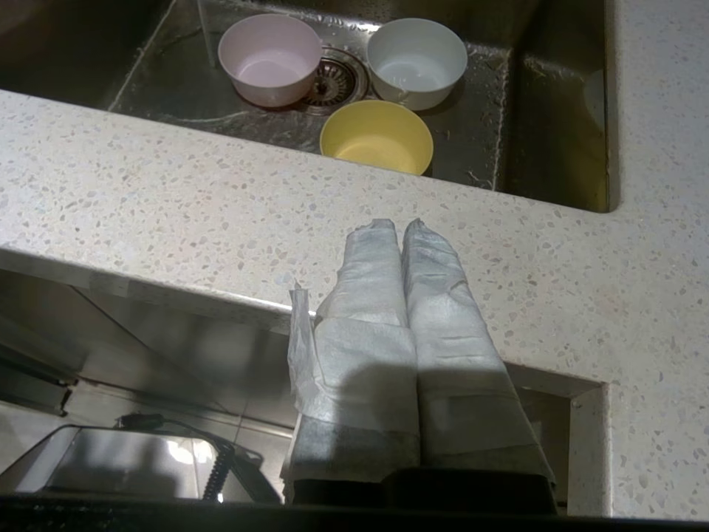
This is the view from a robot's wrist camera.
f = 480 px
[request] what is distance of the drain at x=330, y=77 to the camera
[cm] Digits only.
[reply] 62.1
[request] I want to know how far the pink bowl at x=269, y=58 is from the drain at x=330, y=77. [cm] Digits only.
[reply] 8.1
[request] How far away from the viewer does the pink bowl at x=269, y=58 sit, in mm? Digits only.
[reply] 609
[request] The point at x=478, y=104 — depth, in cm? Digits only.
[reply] 60.8
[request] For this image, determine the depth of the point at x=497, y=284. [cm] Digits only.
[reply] 24.9
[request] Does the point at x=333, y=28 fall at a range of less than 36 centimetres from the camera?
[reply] Nope.
